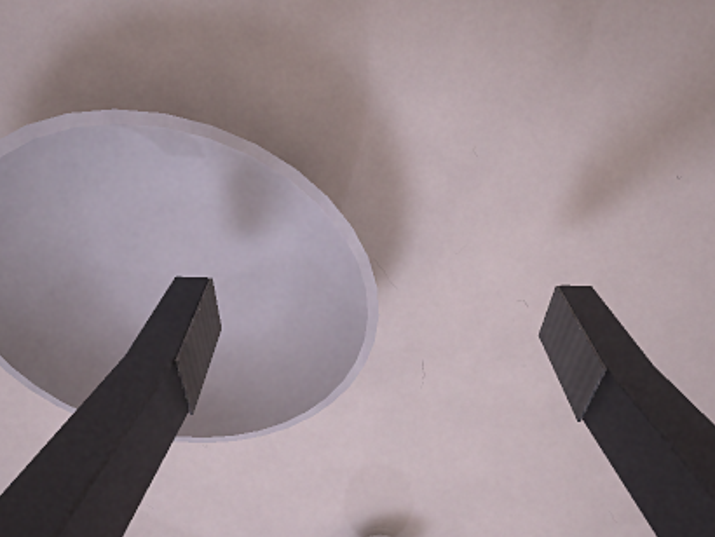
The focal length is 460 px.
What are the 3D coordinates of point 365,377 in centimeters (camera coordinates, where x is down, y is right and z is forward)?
(4.3, 0.3, 18.4)

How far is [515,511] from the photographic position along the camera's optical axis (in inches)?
9.72

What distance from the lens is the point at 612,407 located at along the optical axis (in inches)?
3.81

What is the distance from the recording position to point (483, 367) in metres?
0.18

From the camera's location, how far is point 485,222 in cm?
14.4

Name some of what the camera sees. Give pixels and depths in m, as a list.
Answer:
- bowl [142, 218]: 0.136 m

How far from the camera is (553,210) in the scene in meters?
0.14

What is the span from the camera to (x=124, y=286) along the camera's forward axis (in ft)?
0.49

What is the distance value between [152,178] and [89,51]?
0.112 feet

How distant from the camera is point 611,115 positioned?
0.412ft

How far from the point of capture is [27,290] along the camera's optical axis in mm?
136

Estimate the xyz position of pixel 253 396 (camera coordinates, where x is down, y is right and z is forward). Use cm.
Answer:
(4.4, -3.6, 16.2)

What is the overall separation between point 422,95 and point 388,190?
2.9cm

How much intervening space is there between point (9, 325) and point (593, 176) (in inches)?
6.97
